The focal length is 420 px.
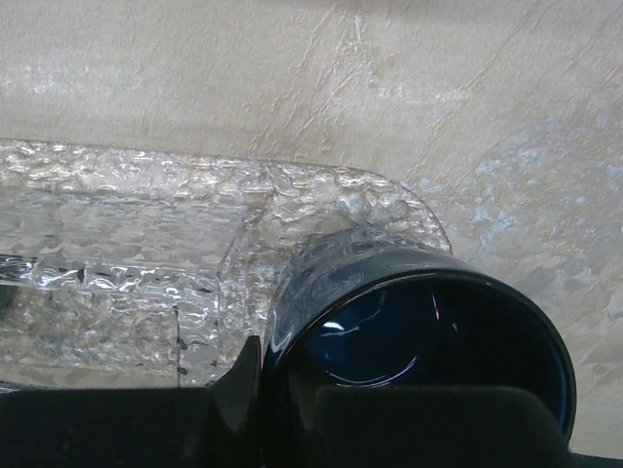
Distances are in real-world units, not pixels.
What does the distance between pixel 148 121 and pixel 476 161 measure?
14.7 centimetres

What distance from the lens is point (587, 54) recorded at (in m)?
0.184

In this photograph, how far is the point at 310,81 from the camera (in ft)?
0.596

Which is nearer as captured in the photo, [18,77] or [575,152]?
[18,77]

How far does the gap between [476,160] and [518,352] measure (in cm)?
9.0

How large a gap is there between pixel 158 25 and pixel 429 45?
11.4cm

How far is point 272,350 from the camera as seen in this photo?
0.116 m

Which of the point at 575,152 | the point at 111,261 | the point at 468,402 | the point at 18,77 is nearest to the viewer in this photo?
the point at 468,402

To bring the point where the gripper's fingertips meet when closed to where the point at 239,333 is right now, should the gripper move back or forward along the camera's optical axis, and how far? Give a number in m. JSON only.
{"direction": "forward", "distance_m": 0.066}

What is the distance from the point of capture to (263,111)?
184mm

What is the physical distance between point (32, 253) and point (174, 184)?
85 millimetres

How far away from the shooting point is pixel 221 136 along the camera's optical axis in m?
0.186

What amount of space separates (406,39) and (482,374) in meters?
0.136

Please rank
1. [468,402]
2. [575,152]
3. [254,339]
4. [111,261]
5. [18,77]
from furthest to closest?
[575,152] → [18,77] → [254,339] → [111,261] → [468,402]

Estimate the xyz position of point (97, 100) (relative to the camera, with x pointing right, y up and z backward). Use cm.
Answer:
(-9.4, 5.8, -18.0)

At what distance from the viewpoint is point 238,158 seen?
7.45 inches

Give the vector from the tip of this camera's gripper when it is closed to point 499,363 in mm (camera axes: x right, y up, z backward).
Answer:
(77, -6, -3)

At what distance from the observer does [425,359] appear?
0.598 feet

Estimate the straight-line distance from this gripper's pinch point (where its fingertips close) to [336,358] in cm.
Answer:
4.9

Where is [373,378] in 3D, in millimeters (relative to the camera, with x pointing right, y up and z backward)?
(27, -63, -184)

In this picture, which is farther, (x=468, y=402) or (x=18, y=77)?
(x=18, y=77)

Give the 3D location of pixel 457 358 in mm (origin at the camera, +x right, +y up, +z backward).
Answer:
(57, -49, -170)

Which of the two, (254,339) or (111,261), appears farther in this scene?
(254,339)

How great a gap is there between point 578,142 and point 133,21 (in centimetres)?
19.9

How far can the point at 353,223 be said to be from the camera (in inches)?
7.82

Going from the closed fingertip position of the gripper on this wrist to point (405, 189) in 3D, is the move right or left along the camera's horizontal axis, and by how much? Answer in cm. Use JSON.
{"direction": "right", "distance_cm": 5.5}

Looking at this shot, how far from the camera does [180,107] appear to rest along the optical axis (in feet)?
0.598
